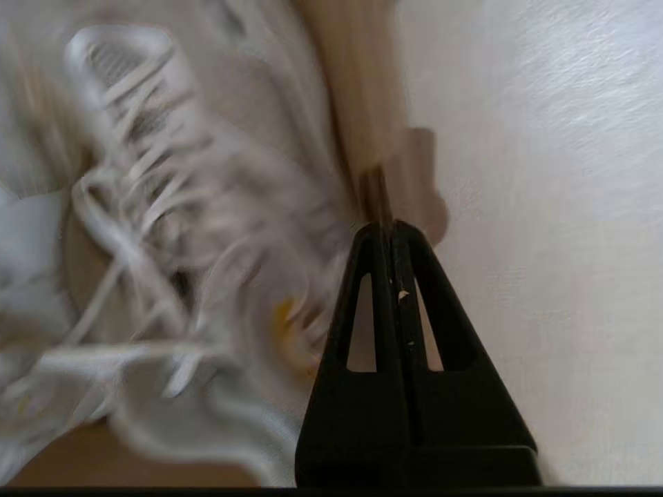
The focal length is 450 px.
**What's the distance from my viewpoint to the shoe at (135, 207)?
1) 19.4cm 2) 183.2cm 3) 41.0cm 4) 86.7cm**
1) 19.4cm

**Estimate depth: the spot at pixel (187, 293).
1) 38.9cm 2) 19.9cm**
2) 19.9cm

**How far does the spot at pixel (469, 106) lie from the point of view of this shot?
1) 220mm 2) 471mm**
1) 220mm

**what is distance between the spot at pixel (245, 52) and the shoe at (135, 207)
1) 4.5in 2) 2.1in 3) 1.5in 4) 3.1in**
4) 3.1in

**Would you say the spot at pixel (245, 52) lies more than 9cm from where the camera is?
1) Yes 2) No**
1) Yes

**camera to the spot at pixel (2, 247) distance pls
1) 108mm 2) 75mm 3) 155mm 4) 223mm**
4) 223mm

